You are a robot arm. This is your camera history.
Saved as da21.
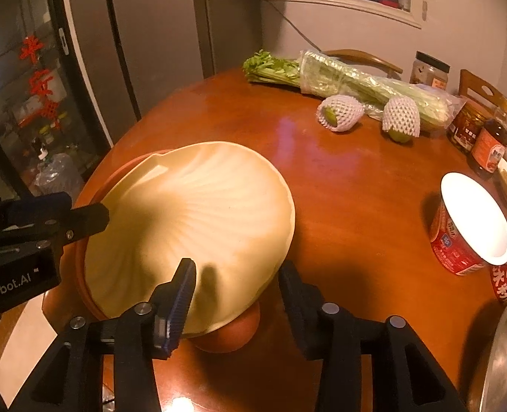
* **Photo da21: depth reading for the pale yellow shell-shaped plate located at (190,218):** 16 centimeters.
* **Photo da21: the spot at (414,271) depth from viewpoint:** 16 centimeters.
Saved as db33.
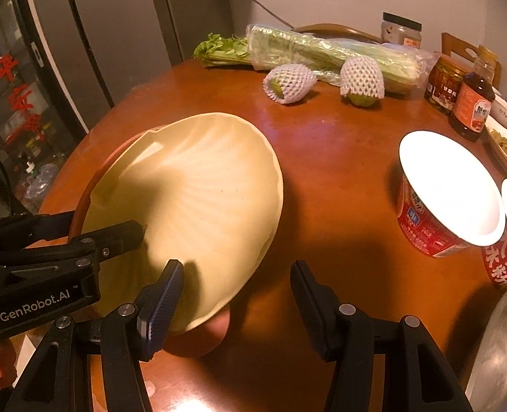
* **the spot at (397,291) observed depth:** 13 centimeters.
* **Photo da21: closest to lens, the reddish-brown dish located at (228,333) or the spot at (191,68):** The reddish-brown dish located at (228,333).
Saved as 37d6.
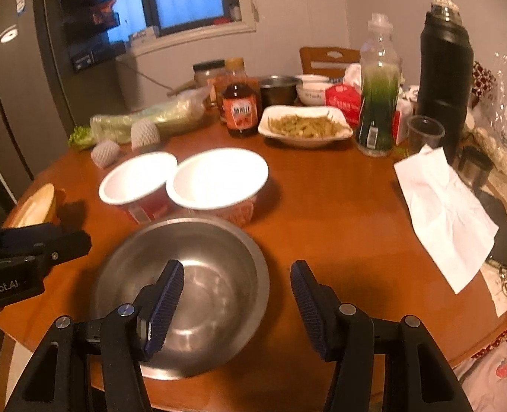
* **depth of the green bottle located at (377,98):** 28 centimeters.
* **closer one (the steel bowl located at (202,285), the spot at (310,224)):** The steel bowl located at (202,285).
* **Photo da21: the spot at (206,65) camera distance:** 76 centimeters.
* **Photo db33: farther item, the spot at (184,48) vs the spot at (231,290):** The spot at (184,48).
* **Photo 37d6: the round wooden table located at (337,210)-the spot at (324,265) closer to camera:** The spot at (324,265).
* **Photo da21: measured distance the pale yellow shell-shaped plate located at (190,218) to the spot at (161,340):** 11 centimeters.
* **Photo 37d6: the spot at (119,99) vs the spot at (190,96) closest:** The spot at (190,96).
